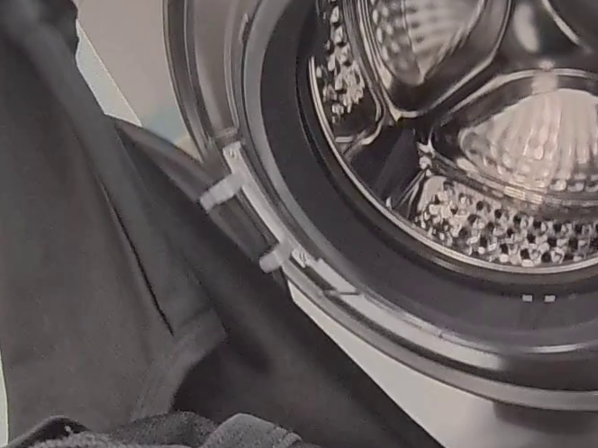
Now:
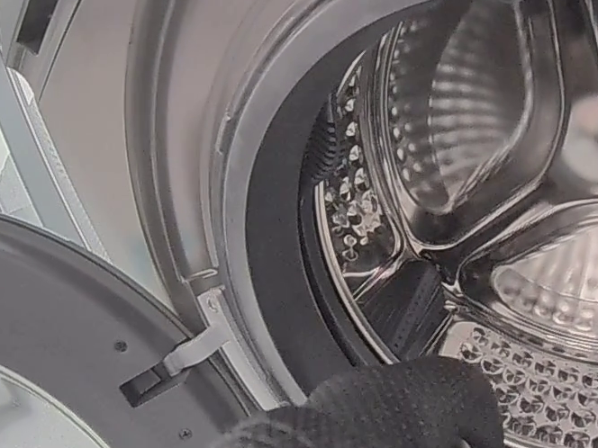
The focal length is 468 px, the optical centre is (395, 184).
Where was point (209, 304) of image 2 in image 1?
[231, 155]
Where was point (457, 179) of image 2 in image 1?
[428, 55]
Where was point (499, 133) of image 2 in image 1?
[461, 14]
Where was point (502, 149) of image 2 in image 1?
[464, 28]
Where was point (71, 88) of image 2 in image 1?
[110, 0]
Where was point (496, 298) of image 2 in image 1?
[463, 156]
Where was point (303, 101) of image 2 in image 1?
[298, 6]
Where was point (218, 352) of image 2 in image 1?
[240, 192]
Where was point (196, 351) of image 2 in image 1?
[223, 191]
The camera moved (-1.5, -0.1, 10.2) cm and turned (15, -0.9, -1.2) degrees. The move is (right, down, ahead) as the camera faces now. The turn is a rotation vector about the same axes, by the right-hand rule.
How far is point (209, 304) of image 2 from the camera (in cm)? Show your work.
Match in image 1: (231, 155)
Lens distortion: too large to triangulate
Estimated depth ≈ 28.3 cm
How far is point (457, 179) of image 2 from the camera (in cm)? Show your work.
Match in image 1: (428, 55)
Lens distortion: small
Corrected for the turn = (428, 55) rotated by (-15, 0.9, 1.2) degrees = (435, 181)
Shift in x = 435 - 457 = -22 px
Pixels from centre = 435 - 395 = 40 px
Depth = (focal length × move right - pixels from centre × move ahead) / shift = (468 × (-1.5) - 40 × 10.2) / (-22) = (-702 - 408) / (-22) = -1110 / (-22) = 50.5 cm
